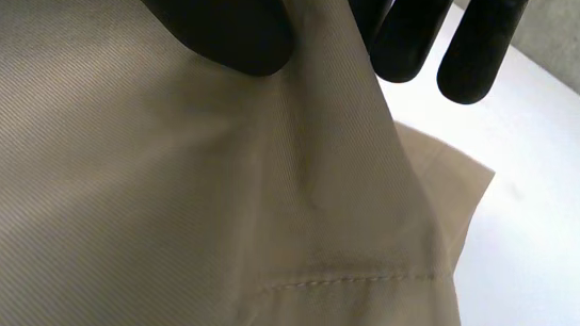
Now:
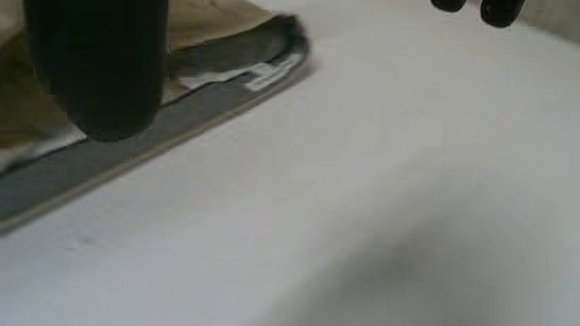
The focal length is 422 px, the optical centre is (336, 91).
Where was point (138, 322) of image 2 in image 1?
out of view
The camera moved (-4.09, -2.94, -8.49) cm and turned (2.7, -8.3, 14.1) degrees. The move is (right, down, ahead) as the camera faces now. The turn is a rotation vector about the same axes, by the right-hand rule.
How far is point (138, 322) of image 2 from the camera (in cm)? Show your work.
Same point in image 1: out of view, so can't triangulate
Depth ≈ 20.4 cm
